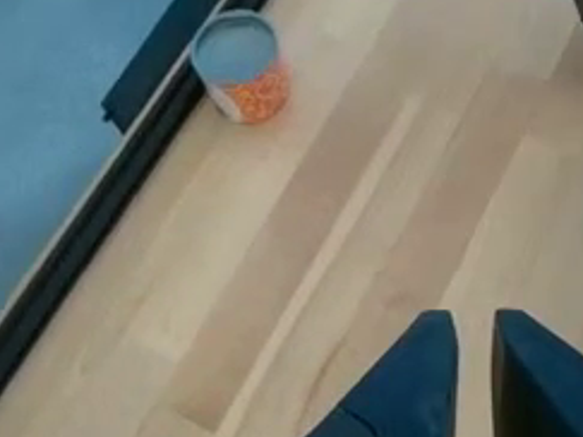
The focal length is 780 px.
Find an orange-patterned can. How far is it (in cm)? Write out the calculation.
Pixel: (236, 56)
Edges: (217, 15), (268, 116)
Apparent size = sqrt((268 - 217)^2 + (116 - 15)^2) = 113 px
Real size ≈ 8.3 cm
Depth = focal length * real size / apparent size = 780 * 8.3 / 113 = 57.3 cm
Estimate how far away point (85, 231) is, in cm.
56.7
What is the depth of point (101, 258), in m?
0.57
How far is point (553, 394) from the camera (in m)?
0.08
